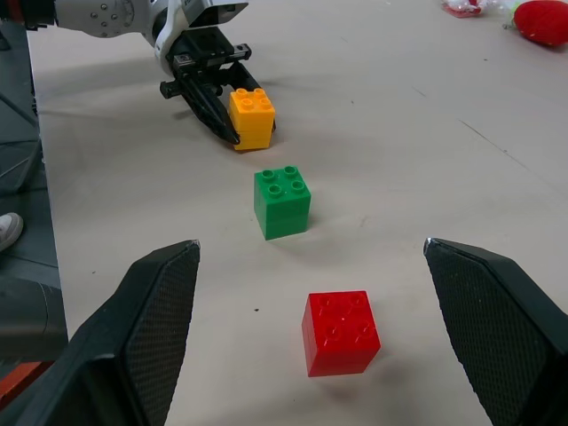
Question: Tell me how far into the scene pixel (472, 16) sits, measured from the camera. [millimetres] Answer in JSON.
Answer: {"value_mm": 586}

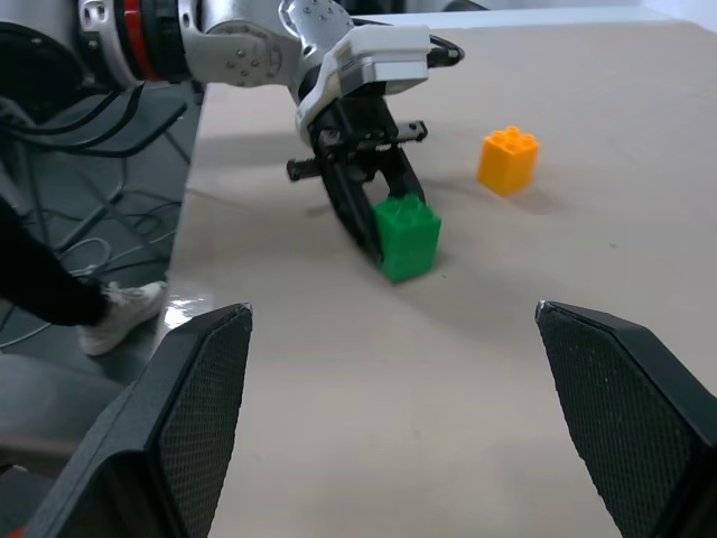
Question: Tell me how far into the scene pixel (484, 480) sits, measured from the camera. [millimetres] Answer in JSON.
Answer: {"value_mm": 178}

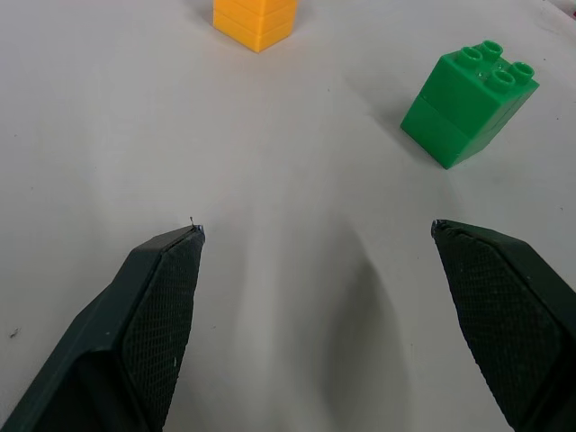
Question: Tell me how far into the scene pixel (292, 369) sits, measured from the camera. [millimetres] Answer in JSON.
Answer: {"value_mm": 97}

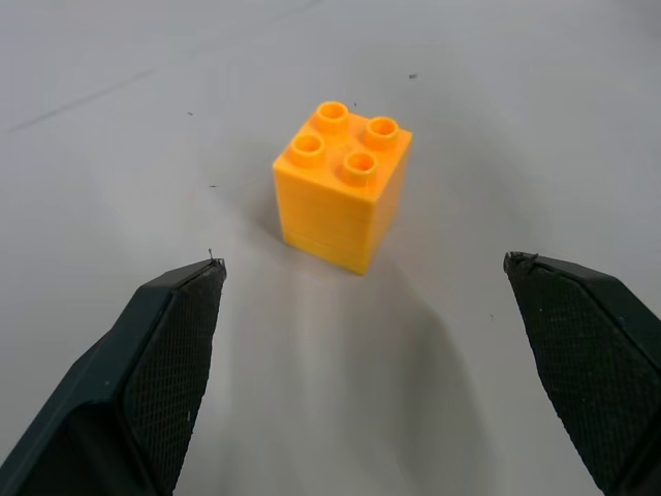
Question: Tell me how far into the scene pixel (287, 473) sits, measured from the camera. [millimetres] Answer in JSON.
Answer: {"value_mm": 106}

